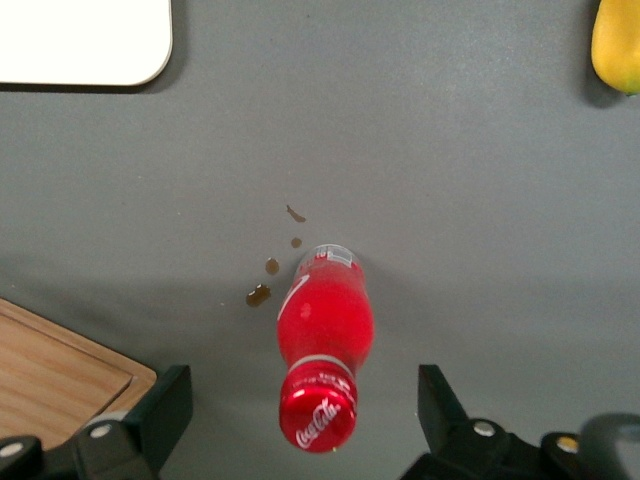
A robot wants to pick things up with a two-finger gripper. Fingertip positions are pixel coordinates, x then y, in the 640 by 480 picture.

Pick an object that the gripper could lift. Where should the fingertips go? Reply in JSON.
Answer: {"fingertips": [[261, 370], [374, 383]]}

